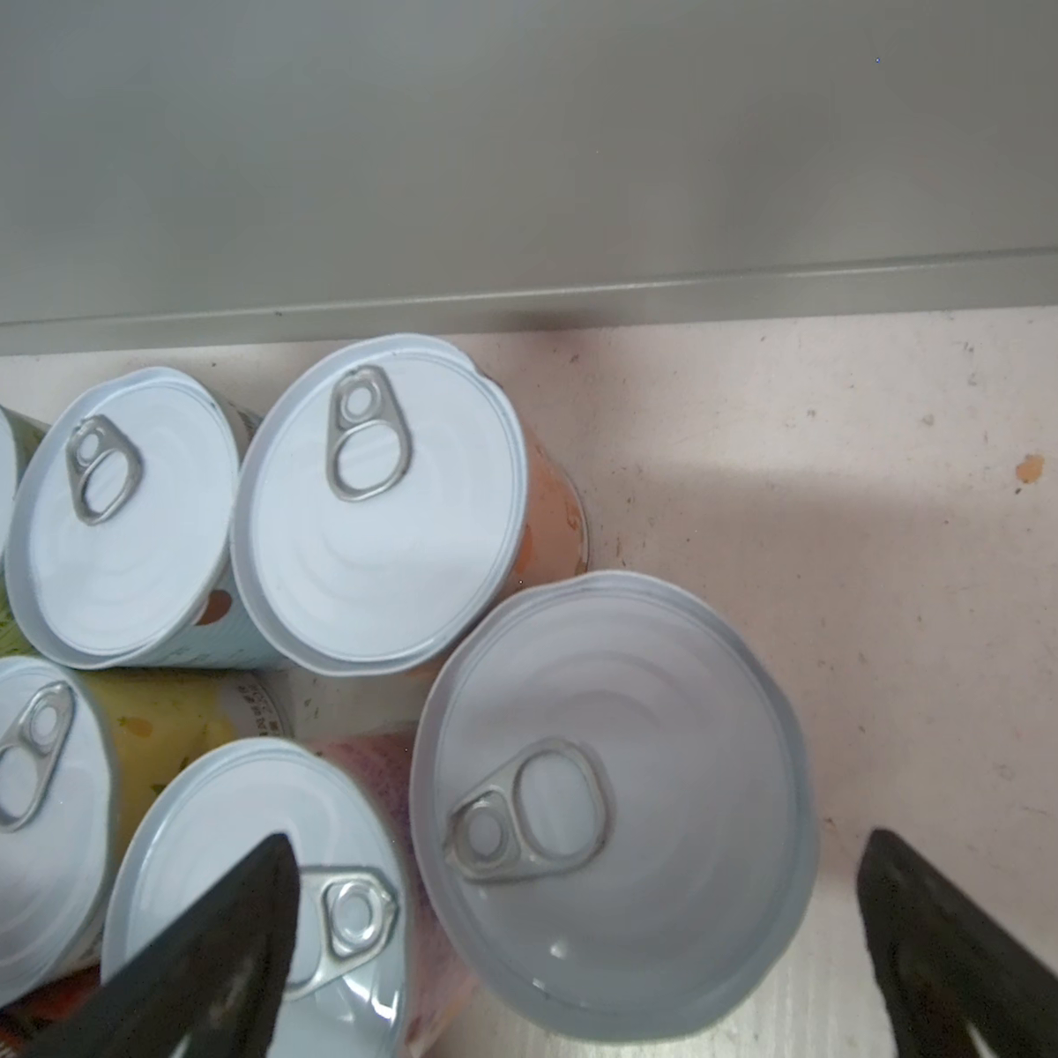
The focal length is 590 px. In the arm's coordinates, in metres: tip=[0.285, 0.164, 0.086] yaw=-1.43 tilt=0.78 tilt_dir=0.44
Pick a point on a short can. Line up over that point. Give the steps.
Short can: at (41, 762)
Going straight down, the gripper lands at: (584, 844)
Error right in the image ~ -0.136 m
Error up in the image ~ 0.010 m
Image right, in the arm's axes = (cos(yaw), sin(yaw)) = (cos(-1.43), sin(-1.43)) = (0.140, -0.990)
Image up, in the arm's axes = (-sin(yaw), cos(yaw)) = (0.990, 0.140)
Move = error right * image right + error up * image up = -0.136 * (0.140, -0.990) + 0.010 * (0.990, 0.140) = (-0.009, 0.136) m
New position = tip + move = (0.285, 0.164) + (-0.009, 0.136) = (0.276, 0.300) m
Length of the move = sqrt((-0.009)**2 + 0.136**2) = 0.136 m
Already lined up (within 0.02 m)? 0.136 >= 0.02, so no
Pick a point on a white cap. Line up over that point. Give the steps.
White cap: at (383, 494)
Going straight down, the gripper lands at: (584, 844)
Error right in the image ~ -0.046 m
Error up in the image ~ 0.066 m
Image right, in the arm's axes = (cos(yaw), sin(yaw)) = (cos(-1.43), sin(-1.43)) = (0.140, -0.990)
Image up, in the arm's axes = (-sin(yaw), cos(yaw)) = (0.990, 0.140)
Move = error right * image right + error up * image up = -0.046 * (0.140, -0.990) + 0.066 * (0.990, 0.140) = (0.059, 0.055) m
New position = tip + move = (0.285, 0.164) + (0.059, 0.055) = (0.344, 0.219) m
Length of the move = sqrt(0.059**2 + 0.055**2) = 0.081 m
Already lined up (within 0.02 m)? 0.081 >= 0.02, so no
